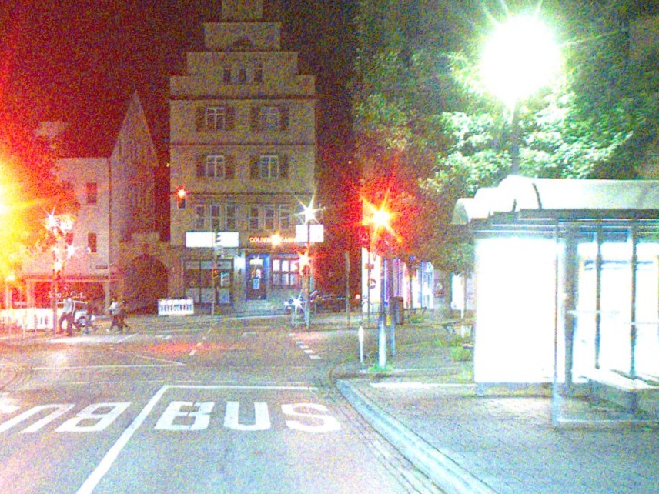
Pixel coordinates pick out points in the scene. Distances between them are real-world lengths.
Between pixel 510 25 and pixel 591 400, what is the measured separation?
6576mm

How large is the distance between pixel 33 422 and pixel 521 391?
7473 mm

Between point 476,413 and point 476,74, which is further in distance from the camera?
point 476,74

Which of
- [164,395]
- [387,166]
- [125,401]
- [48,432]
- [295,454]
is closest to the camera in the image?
[295,454]

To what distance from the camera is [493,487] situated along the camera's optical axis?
9261mm

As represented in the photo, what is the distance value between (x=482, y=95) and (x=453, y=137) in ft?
2.82

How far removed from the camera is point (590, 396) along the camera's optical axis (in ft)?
59.2

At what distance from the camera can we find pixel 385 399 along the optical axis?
16859mm

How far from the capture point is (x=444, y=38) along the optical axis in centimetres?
2379

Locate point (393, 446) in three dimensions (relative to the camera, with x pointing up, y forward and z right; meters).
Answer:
(-2.06, 13.44, 0.69)

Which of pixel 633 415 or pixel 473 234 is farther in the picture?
pixel 473 234

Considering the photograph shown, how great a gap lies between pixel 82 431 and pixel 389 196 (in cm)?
985

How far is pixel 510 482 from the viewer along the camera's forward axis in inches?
368

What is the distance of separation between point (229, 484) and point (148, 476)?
0.79 metres

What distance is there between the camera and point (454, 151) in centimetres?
2121

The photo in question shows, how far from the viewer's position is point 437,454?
1147 centimetres

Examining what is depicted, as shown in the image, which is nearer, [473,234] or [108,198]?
[473,234]

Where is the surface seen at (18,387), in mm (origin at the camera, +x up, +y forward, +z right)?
(-2437, 22301, -5670)

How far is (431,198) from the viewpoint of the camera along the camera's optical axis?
2173cm

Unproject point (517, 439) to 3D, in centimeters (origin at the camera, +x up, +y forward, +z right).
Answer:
(-183, 1244, 187)

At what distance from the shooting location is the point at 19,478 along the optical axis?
1056 cm

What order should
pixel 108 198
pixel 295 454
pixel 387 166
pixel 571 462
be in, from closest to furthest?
pixel 571 462 < pixel 295 454 < pixel 387 166 < pixel 108 198

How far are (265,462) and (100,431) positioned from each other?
347cm
